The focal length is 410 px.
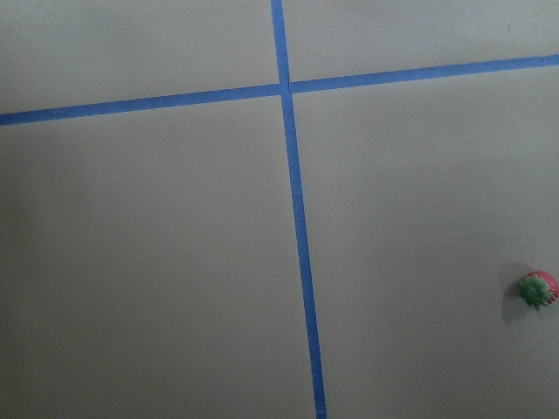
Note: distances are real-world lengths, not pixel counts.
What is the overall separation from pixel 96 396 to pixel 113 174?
0.678ft

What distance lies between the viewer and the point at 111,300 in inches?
14.59

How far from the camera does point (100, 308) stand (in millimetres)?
371

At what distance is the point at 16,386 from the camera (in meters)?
0.37

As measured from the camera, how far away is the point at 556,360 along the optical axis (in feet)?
1.25

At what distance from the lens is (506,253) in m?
0.38

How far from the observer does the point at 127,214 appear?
1.203 feet

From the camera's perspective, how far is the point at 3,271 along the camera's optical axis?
1.206 ft

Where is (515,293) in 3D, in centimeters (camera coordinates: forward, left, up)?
(37.7, -21.9, -7.6)

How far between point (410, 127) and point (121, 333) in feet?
1.06

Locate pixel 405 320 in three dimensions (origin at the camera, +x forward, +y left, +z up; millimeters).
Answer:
(377, -116, -101)

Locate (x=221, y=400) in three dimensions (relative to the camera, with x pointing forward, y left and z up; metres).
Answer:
(0.378, 0.054, -0.175)

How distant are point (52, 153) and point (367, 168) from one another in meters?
0.28

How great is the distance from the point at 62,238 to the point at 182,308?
0.410ft

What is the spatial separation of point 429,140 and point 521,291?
158 millimetres

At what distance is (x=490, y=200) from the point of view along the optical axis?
37.2 cm

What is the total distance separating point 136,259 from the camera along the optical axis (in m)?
0.37

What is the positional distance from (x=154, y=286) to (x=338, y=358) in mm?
182
